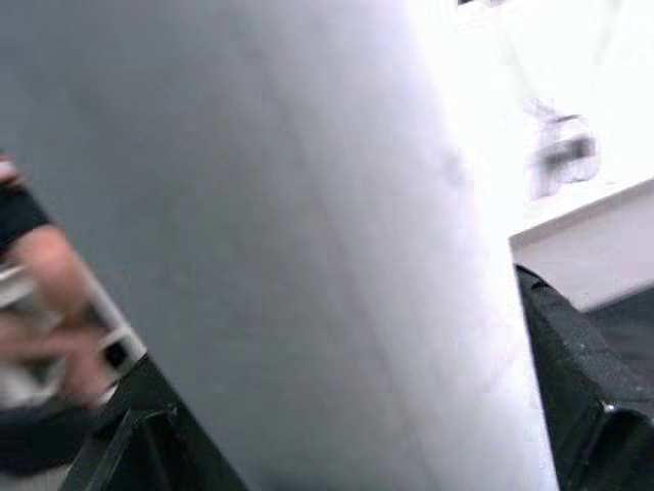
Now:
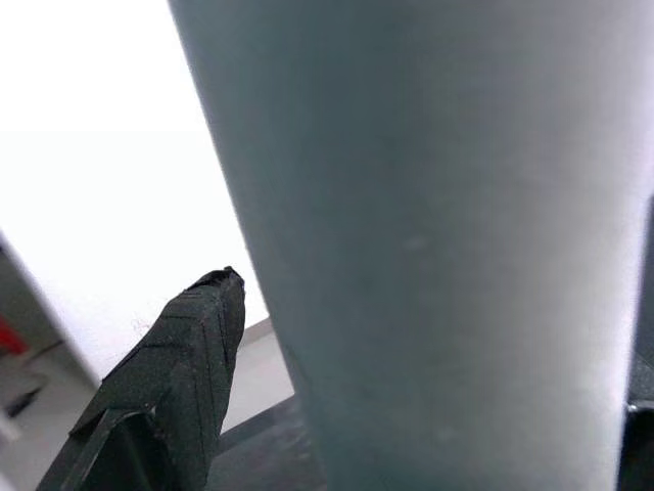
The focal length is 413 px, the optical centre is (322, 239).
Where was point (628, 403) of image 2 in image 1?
on the gripper
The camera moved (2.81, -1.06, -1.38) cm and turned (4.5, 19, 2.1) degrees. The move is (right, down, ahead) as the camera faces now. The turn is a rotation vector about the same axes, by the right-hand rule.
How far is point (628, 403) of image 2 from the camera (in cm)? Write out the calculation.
Match in image 1: it moves with the camera, so can't triangulate
Depth ~ 6.1 cm
